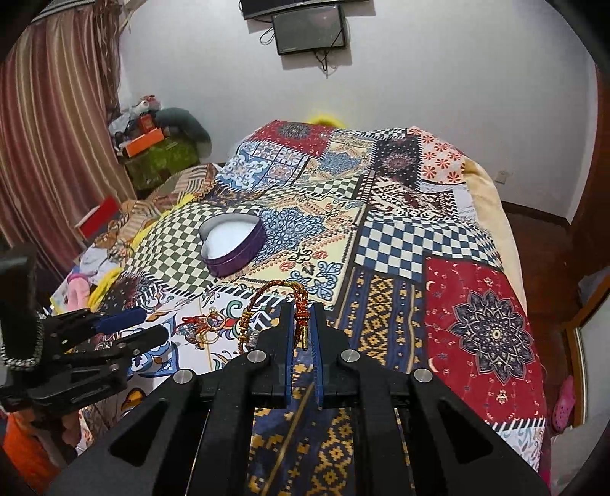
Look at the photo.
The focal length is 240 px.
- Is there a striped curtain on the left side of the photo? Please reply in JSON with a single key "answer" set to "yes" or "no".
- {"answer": "yes"}
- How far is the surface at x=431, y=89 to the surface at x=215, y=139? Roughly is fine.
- 1.53 m
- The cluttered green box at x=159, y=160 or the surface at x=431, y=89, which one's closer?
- the surface at x=431, y=89
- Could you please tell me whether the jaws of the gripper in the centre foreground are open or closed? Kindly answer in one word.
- Closed
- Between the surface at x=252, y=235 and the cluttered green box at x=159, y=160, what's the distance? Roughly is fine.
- 1.49 m
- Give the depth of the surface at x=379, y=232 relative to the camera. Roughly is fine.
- 0.29 m
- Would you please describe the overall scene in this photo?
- The photo shows a room with a bed covered by a colourful patchwork-patterned cloth, with robotic grippers in the foreground. Beaded jewellery and a round purple-rimmed object are on the bed. There is a striped curtain on the left and a pale wall behind.
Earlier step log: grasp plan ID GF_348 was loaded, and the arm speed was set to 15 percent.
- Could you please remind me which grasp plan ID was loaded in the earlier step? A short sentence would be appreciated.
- The grasp plan ID loaded was GF_348.
